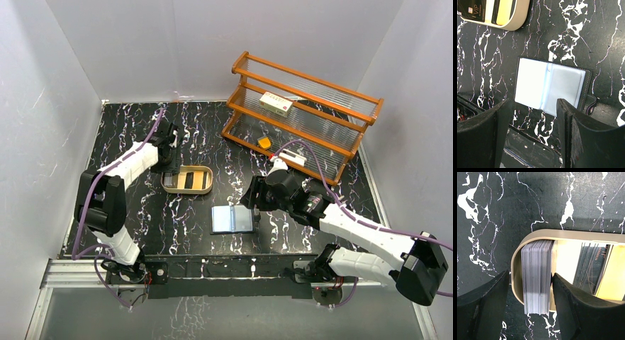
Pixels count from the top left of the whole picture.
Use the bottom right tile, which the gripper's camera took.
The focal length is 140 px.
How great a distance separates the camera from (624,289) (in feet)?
0.641

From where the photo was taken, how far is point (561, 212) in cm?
16.9

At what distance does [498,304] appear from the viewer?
98mm

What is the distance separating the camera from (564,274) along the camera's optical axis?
200 millimetres

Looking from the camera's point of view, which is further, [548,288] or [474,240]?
[474,240]

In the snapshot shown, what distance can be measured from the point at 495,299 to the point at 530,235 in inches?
3.24

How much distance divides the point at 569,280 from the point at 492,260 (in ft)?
0.388

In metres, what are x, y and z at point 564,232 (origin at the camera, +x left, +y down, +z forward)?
(-0.027, -0.027, 0.158)

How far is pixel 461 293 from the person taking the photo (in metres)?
0.233

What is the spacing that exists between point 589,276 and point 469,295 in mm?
163

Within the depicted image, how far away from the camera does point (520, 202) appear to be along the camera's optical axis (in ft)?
0.543

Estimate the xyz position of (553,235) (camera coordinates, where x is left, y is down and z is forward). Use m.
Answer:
(-0.013, -0.022, 0.144)

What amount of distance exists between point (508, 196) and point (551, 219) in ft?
0.193

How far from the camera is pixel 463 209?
6.72 inches

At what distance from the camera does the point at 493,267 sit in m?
0.206

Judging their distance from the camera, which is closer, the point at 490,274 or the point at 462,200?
the point at 462,200

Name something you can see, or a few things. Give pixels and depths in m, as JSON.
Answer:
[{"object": "credit cards", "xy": [536, 275], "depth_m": 0.134}, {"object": "yellow card", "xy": [618, 273], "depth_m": 0.187}, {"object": "dark card", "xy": [590, 266], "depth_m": 0.192}, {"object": "tan oval tray", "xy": [516, 277], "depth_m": 0.156}]
